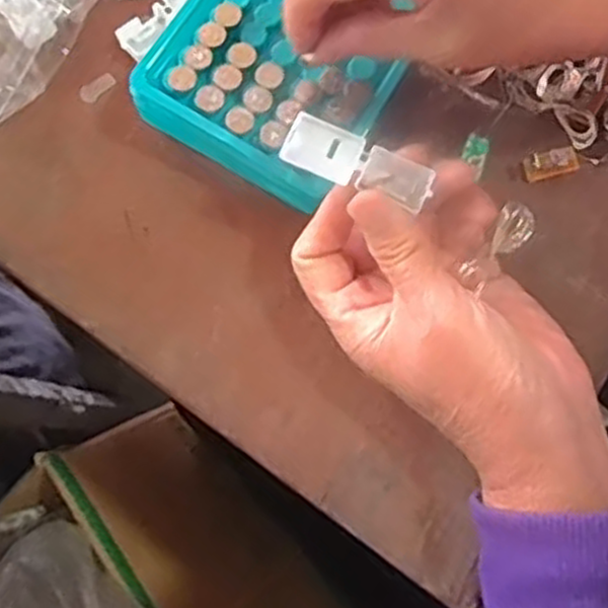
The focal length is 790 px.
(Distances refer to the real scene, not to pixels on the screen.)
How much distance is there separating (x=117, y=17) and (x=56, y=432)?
21.79 inches

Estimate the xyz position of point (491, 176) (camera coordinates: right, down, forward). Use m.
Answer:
(0.083, -0.056, 0.342)

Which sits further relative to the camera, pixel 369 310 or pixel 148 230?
pixel 148 230

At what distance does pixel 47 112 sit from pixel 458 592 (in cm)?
27.3

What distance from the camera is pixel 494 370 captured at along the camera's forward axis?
27.0 centimetres

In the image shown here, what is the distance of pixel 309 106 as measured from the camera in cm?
32.1

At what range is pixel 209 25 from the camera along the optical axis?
323 mm

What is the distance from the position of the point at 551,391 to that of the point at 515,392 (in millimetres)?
15

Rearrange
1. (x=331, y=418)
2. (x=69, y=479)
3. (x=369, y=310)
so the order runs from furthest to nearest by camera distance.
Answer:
(x=69, y=479), (x=331, y=418), (x=369, y=310)

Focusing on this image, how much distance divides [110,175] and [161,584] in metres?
0.317

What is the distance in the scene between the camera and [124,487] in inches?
23.51

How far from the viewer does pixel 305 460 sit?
1.080ft

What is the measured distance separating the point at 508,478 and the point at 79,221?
0.687 ft

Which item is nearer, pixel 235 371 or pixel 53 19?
pixel 235 371

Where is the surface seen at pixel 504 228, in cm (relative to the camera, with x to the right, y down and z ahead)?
(7.8, -3.0, 30.4)

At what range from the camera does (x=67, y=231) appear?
1.177 feet

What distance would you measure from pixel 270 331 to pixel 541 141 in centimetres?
14.5

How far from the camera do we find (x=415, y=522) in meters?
0.324

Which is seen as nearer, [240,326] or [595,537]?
[595,537]

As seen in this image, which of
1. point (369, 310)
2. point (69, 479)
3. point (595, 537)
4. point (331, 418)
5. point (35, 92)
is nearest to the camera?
point (595, 537)

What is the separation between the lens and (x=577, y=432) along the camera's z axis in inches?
10.93

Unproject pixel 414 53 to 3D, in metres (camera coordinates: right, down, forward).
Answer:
(0.039, -0.089, 0.268)

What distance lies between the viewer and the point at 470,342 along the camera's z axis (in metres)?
0.271
